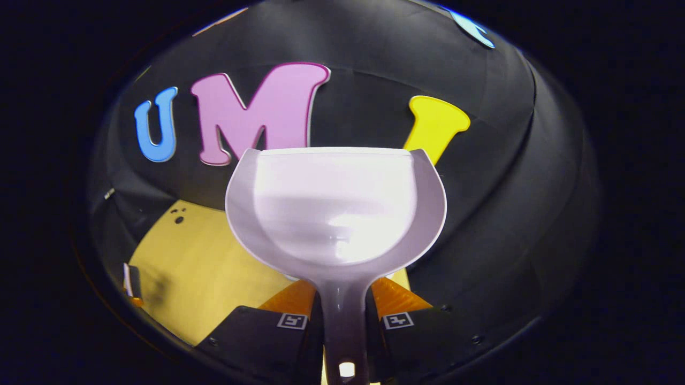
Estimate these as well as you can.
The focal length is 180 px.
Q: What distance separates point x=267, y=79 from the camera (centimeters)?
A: The depth is 21.9 cm.
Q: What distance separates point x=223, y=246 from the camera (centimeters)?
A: The depth is 48.9 cm.
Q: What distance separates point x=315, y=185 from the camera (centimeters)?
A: The depth is 18.2 cm.
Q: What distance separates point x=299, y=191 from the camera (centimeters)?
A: The depth is 18.0 cm.
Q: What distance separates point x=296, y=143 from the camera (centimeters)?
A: The depth is 33.1 cm.
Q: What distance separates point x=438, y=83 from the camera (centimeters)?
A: The depth is 21.7 cm.
